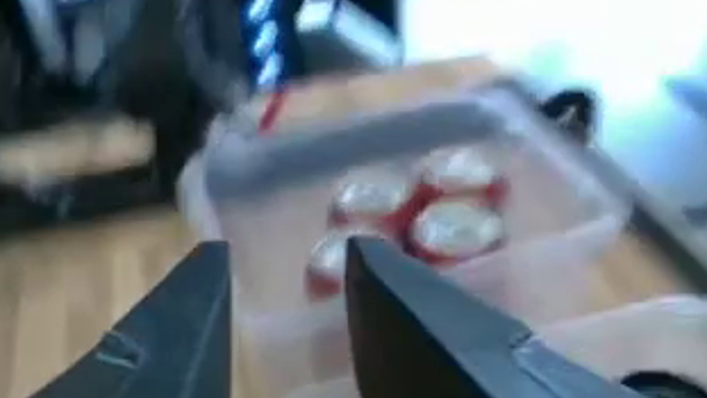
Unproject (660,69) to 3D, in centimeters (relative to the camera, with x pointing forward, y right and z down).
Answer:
(252.4, 97.0, -42.0)

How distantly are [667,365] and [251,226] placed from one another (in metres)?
0.386

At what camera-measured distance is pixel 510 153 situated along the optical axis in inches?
24.21

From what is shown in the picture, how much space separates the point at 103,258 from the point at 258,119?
0.696ft

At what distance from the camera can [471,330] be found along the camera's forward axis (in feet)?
0.261

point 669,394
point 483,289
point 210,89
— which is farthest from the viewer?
point 210,89

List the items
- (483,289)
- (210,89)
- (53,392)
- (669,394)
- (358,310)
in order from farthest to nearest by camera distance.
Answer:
1. (210,89)
2. (483,289)
3. (669,394)
4. (358,310)
5. (53,392)

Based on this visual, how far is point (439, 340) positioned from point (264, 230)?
622mm

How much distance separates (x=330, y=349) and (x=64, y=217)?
389mm

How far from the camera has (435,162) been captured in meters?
0.551

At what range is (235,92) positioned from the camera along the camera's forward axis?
2.593 ft

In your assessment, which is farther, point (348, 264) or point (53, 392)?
point (348, 264)

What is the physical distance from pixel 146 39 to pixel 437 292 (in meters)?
0.572

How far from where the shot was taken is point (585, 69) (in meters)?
2.562

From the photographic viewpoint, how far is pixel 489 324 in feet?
0.267

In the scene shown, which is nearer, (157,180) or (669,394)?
(669,394)

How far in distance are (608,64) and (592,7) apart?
16.99 inches

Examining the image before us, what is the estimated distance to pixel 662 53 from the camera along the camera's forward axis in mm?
2602

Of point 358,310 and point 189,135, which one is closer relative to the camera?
point 358,310

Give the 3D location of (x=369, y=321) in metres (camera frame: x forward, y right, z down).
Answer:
(0.096, 0.002, 0.015)

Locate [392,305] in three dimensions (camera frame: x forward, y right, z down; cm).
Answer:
(8.7, 0.4, 1.2)

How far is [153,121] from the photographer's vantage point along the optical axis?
67.7 centimetres

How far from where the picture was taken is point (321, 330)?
0.428 meters
